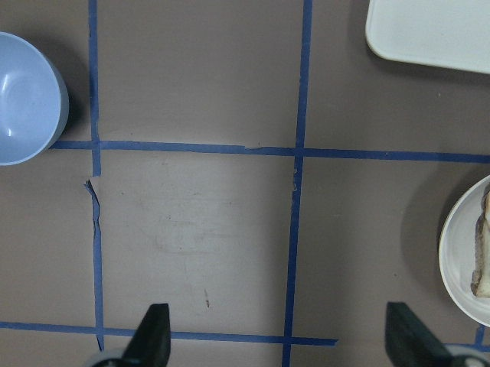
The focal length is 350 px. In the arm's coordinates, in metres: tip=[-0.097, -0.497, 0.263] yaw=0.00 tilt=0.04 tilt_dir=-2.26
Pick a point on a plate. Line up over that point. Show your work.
Plate: pixel (456, 244)
Where the gripper would land: (263, 200)
Error right in the picture ≈ 0.230 m
Error up in the picture ≈ -0.052 m
Picture right, in the arm's axes = (cos(yaw), sin(yaw)) = (cos(0.00), sin(0.00)) = (1.000, 0.000)
Picture up, in the arm's axes = (-sin(yaw), cos(yaw)) = (0.000, 1.000)
Move = error right * picture right + error up * picture up = 0.230 * (1.000, 0.000) + (-0.052) * (0.000, 1.000) = (0.230, -0.052) m
Target = tip + move = (-0.097, -0.497) + (0.230, -0.052) = (0.133, -0.549) m
Length of the move = sqrt(0.230^2 + (-0.052)^2) = 0.236 m
Already lined up (within 0.02 m)? 0.236 >= 0.02, so no
